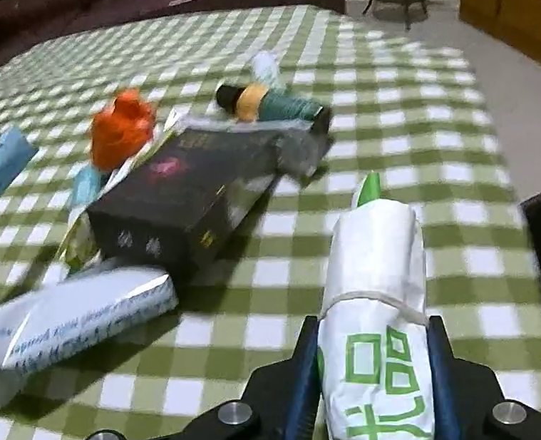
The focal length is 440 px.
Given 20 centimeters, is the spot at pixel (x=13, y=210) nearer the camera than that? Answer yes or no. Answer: No.
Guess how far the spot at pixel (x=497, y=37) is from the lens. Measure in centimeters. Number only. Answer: 157.3
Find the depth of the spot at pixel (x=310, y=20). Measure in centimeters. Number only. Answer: 42.9
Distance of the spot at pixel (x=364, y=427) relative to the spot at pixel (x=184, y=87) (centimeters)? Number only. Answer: 27.7
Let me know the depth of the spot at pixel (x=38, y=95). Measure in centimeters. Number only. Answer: 37.6
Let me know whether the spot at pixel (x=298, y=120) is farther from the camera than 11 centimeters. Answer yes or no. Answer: Yes.
